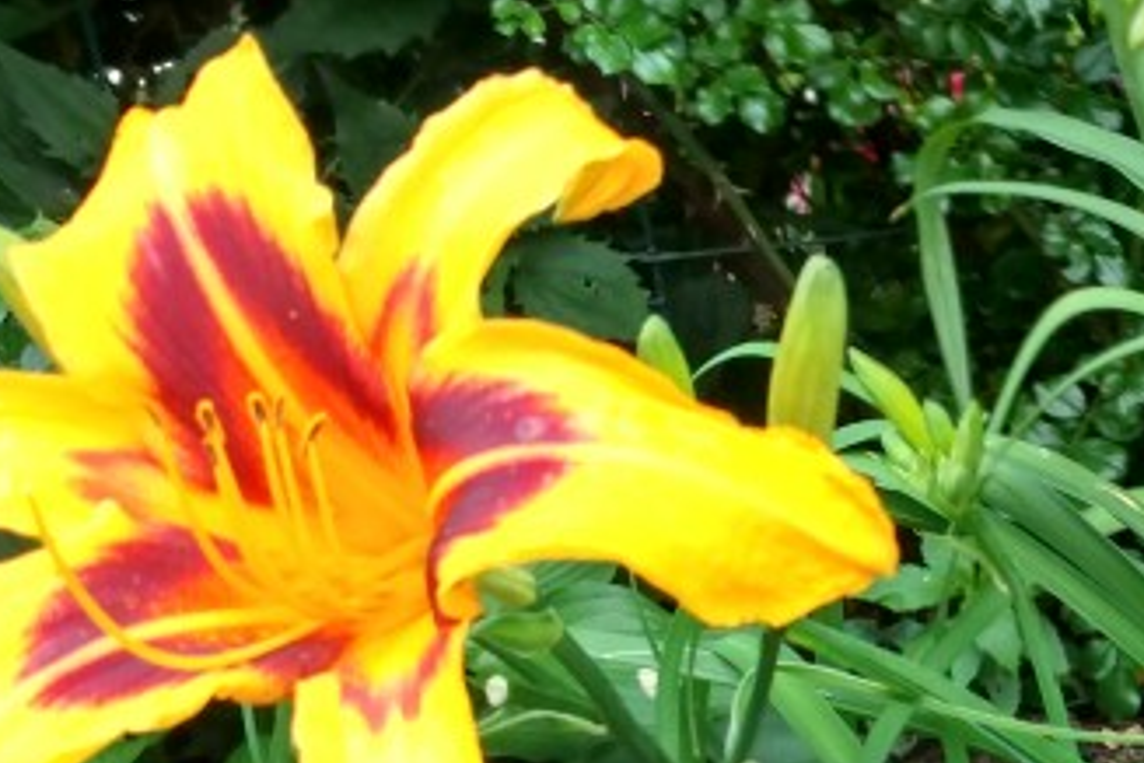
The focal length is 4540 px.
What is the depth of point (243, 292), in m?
0.805
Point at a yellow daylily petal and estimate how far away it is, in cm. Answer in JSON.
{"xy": [634, 481], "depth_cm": 72.9}
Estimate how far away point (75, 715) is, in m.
0.763
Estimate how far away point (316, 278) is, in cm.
79.8
